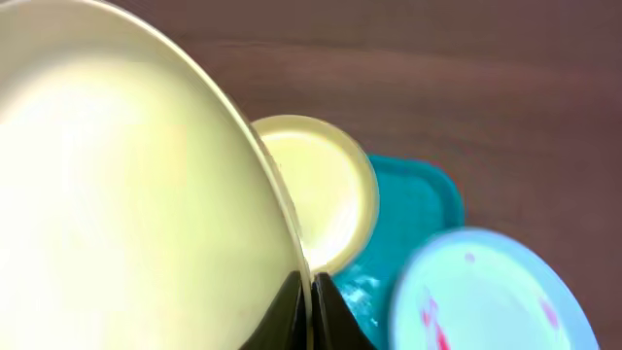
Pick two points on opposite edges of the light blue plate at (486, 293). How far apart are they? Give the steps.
Physical size ≈ 15.7 cm
Edge pixels: (395, 288), (568, 288)
Size in the image = 568 - 395 = 173 px
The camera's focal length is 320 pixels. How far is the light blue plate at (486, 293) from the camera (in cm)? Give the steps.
Depth = focal length × physical size / size in the image = 320 × 15.7 / 173 = 29.0 cm
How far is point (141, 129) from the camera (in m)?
0.129
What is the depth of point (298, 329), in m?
0.071
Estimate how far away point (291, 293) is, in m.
0.077
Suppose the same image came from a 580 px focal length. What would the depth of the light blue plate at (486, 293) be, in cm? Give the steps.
Depth = focal length × physical size / size in the image = 580 × 15.7 / 173 = 52.6 cm
